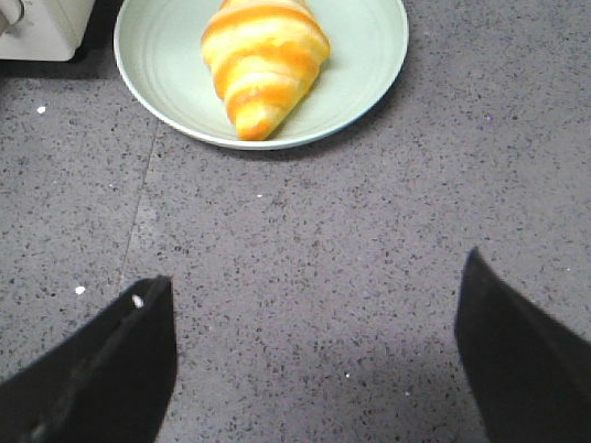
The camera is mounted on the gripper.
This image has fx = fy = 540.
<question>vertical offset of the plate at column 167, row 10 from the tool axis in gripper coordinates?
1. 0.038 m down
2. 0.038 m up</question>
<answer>2</answer>
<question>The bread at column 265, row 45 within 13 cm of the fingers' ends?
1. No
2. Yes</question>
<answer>1</answer>
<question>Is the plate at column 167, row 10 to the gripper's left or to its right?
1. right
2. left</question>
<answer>2</answer>
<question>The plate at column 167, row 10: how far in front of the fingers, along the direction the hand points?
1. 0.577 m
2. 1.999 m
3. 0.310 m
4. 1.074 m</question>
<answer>3</answer>
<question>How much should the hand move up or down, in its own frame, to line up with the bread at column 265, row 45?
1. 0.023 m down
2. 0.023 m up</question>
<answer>2</answer>
